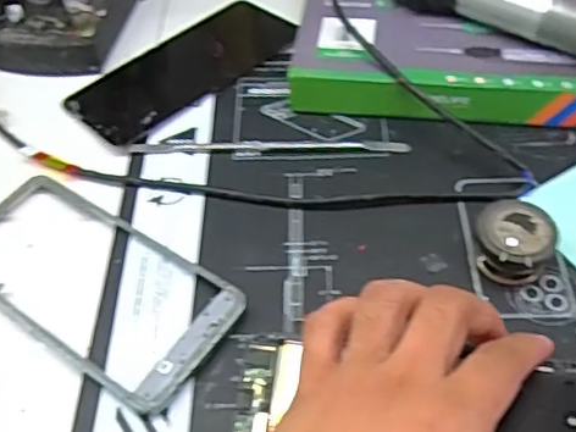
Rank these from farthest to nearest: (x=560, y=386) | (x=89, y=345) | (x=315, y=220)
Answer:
(x=315, y=220) → (x=89, y=345) → (x=560, y=386)

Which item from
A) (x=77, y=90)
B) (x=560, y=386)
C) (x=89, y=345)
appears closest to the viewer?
(x=560, y=386)

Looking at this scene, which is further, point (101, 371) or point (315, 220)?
point (315, 220)

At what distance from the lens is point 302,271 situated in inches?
14.09

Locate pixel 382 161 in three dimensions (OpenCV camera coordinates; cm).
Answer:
(5.6, -3.2, 40.4)

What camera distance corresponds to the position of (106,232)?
38.2 centimetres

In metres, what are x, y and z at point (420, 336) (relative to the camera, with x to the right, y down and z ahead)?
(0.052, 0.047, 0.268)

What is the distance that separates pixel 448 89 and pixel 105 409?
0.842 ft

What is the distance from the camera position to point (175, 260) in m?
0.363

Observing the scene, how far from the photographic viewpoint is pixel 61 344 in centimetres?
33.6

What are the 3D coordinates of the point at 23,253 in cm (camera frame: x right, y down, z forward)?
(-14.7, 2.1, 37.7)

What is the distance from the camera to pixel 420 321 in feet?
0.897

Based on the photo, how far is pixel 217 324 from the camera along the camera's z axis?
331 millimetres

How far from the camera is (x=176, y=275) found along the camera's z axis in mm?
358

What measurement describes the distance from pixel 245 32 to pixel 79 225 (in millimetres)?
257

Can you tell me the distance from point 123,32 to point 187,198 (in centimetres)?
17.1

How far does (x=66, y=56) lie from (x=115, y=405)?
251mm

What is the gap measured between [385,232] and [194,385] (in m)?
0.130

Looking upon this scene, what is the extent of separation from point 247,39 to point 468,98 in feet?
0.767

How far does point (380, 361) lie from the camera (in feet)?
0.861

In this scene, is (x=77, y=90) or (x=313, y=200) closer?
(x=313, y=200)

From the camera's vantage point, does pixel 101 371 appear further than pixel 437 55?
No

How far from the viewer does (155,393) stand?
1.025ft
